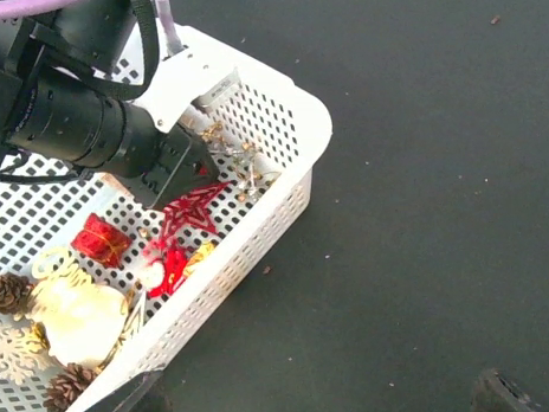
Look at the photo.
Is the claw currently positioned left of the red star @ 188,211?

No.

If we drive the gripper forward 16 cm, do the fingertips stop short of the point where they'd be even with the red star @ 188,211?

Yes.

